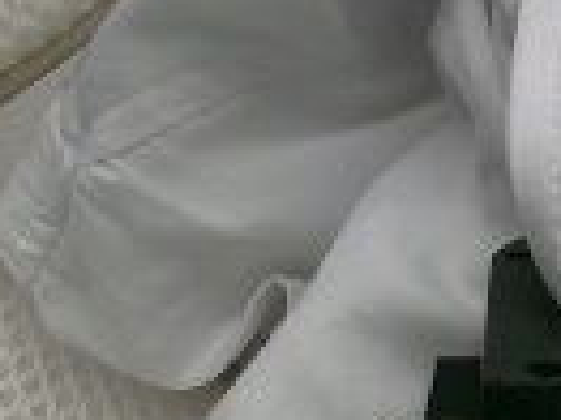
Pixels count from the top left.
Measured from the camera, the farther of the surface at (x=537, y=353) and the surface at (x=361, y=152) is the surface at (x=361, y=152).
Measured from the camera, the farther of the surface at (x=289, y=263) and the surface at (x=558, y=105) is the surface at (x=289, y=263).
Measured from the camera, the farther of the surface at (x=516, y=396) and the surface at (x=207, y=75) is the surface at (x=207, y=75).
